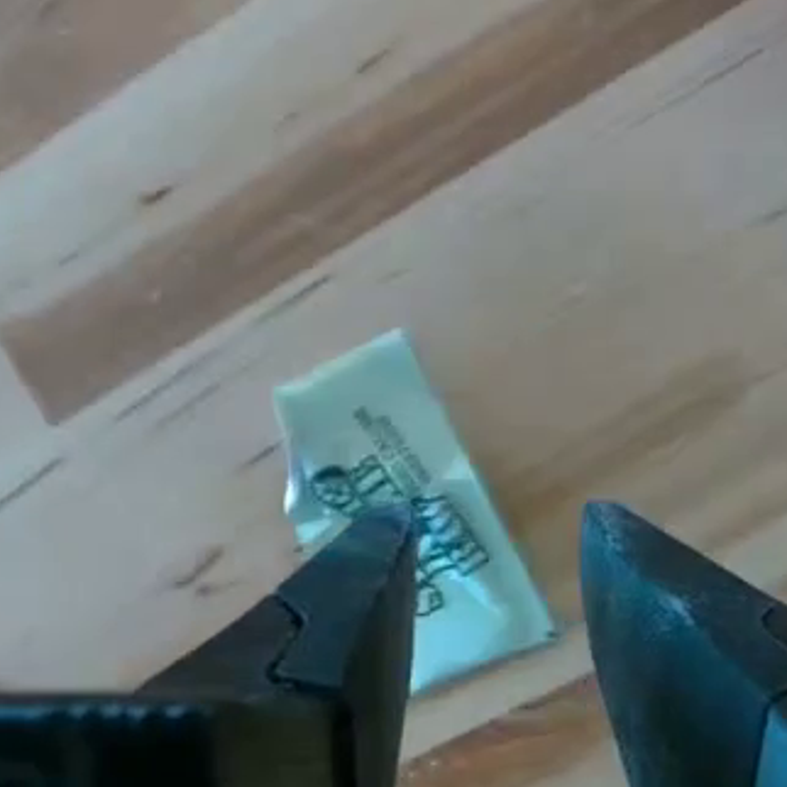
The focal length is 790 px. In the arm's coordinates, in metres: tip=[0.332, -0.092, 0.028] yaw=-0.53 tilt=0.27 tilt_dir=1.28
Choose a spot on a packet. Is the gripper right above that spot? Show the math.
Packet: pixel (392, 485)
Spot straight below the gripper: (505, 494)
Offset right in the picture ≈ -0.020 m
Offset up in the picture ≈ 0.001 m
Picture right, in the arm's axes = (cos(yaw), sin(yaw)) = (cos(-0.53), sin(-0.53)) = (0.863, -0.506)
Picture up, in the arm's axes = (-sin(yaw), cos(yaw)) = (0.506, 0.863)
Move = offset right · picture right + offset up · picture up = -0.020 · (0.863, -0.506) + 0.001 · (0.506, 0.863) = (-0.017, 0.011) m
Target = tip + move = (0.332, -0.092) + (-0.017, 0.011) = (0.315, -0.081) m
Distance to move = √((-0.017)² + 0.011²) = 0.02025 m
Lined up (within 0.02 m)? 0.02025 ≥ 0.02, so no
